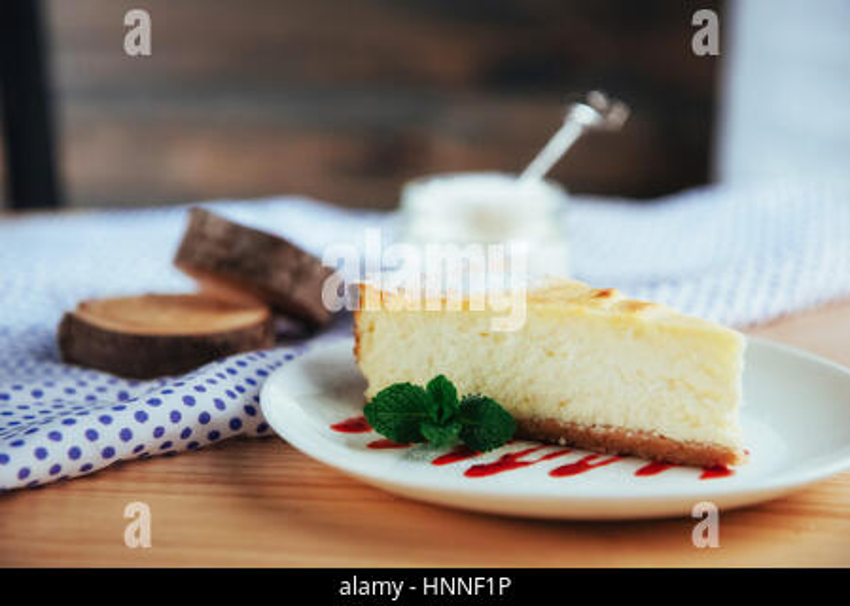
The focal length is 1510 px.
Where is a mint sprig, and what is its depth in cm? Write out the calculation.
Pixel: (438, 415)
Edge pixels: (364, 408), (515, 427)
Size in pixels = sqrt((515 - 364)^2 + (427 - 408)^2) = 152 px
Real size ≈ 4.1 cm
Depth = focal length * real size / size in pixels = 1510 * 4.1 / 152 = 40.7 cm
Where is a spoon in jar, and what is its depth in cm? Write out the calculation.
Pixel: (576, 127)
Edge pixels: (519, 178), (616, 99)
Size in pixels = sqrt((616 - 519)^2 + (178 - 99)^2) = 125 px
Real size ≈ 5.0 cm
Depth = focal length * real size / size in pixels = 1510 * 5.0 / 125 = 60.4 cm
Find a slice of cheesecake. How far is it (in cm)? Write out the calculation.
Pixel: (570, 368)
Edge pixels: (354, 326), (737, 402)
Size in pixels = sqrt((737 - 354)^2 + (402 - 326)^2) = 390 px
Real size ≈ 10.7 cm
Depth = focal length * real size / size in pixels = 1510 * 10.7 / 390 = 41.4 cm
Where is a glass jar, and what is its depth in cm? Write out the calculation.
Pixel: (491, 216)
Edge pixels: (402, 197), (565, 231)
Size in pixels = sqrt((565 - 402)^2 + (231 - 197)^2) = 167 px
Real size ≈ 6.6 cm
Depth = focal length * real size / size in pixels = 1510 * 6.6 / 167 = 59.7 cm
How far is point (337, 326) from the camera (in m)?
0.544
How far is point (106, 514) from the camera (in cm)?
38.4
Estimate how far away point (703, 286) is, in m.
0.558
